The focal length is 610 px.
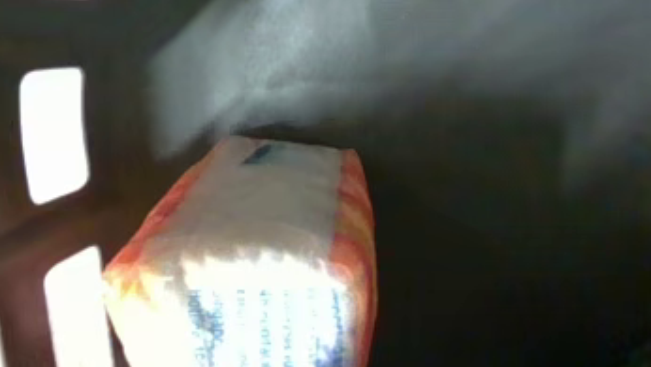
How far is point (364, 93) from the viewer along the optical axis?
0.106 metres

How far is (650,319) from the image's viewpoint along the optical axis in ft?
0.346

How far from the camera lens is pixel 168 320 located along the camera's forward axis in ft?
0.202

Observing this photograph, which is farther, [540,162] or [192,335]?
[540,162]

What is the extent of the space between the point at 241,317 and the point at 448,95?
0.058m

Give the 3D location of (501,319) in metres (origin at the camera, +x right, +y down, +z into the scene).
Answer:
(0.030, 0.024, 0.110)

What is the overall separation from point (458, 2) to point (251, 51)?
0.115ft

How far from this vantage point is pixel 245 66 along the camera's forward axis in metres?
0.108

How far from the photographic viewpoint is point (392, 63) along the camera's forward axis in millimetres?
104

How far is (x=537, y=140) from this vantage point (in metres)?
0.103

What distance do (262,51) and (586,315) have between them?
7.1 cm

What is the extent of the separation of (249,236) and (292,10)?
5.4cm

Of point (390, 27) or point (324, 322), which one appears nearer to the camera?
point (324, 322)

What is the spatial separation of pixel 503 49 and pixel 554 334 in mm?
49

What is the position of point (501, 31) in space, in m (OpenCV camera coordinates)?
(0.027, -0.024, 0.100)

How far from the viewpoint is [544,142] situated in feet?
0.337

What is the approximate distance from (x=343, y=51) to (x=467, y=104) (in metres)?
0.022

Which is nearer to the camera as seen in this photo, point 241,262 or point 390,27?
point 241,262

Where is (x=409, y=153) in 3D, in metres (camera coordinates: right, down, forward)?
(0.014, -0.005, 0.107)

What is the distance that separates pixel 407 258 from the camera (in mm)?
111

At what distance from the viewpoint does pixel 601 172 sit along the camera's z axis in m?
0.102
